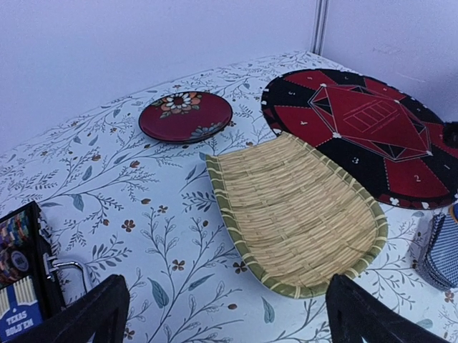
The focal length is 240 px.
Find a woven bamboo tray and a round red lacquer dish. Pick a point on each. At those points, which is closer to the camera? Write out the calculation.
Woven bamboo tray: at (304, 224), depth ≈ 25.7 cm
Round red lacquer dish: at (188, 117), depth ≈ 41.0 cm
Depths: 25.7 < 41.0
Closer to the camera: woven bamboo tray
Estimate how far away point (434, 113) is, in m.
0.475
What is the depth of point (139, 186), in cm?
30.6
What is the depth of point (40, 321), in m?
0.148
